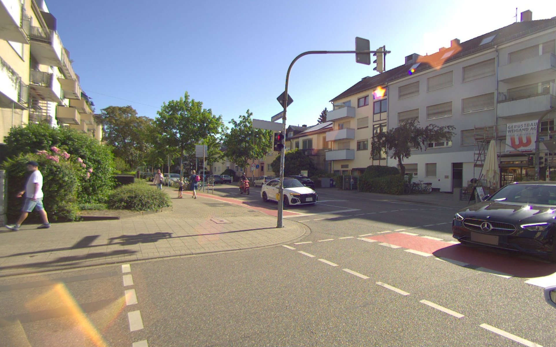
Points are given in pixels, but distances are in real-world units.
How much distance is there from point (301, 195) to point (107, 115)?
190 feet

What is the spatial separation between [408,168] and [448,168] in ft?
14.7

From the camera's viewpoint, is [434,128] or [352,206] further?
[434,128]

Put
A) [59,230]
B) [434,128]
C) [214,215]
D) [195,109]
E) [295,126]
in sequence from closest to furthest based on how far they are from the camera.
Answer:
[59,230]
[214,215]
[434,128]
[195,109]
[295,126]

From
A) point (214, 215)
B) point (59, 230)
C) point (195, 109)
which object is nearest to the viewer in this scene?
point (59, 230)

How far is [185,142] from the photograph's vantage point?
30.4 metres

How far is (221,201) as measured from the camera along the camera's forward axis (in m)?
14.8

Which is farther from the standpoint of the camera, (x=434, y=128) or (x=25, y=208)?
(x=434, y=128)

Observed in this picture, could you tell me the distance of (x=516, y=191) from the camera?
7.63 m

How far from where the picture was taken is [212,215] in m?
10.3

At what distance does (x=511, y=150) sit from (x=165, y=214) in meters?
24.9

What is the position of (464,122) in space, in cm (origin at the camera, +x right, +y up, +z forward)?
(1699, 442, 2593)

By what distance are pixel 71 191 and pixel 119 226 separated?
2290 millimetres

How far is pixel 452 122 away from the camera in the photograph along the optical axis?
2689 centimetres

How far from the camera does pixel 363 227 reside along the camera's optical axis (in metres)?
8.77

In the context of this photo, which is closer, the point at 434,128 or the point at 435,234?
the point at 435,234

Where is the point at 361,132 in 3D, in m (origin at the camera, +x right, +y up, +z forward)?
(10.84, 5.12, 37.09)

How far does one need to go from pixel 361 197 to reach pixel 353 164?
1904 cm

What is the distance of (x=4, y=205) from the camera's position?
7.69m

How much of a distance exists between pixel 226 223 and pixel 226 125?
37.2 meters

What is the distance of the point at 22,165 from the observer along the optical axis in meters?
7.76

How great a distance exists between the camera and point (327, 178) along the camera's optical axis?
35199 mm

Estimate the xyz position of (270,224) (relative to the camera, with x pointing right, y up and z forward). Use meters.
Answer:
(-0.25, -1.55, 9.07)
